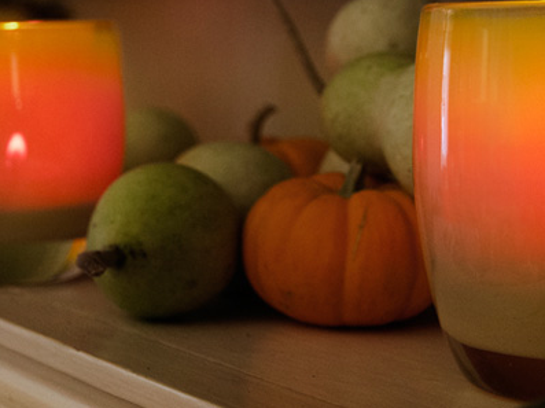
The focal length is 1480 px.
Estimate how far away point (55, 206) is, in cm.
57.2
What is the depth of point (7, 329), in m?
0.516
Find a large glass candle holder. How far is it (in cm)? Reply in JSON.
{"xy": [7, 142], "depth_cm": 56.1}
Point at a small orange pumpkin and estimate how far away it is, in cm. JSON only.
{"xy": [337, 252], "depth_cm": 50.3}
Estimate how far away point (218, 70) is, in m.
0.785
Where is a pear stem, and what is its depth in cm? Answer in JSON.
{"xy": [286, 26], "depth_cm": 65.8}
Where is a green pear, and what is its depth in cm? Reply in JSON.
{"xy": [162, 241], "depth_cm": 51.1}
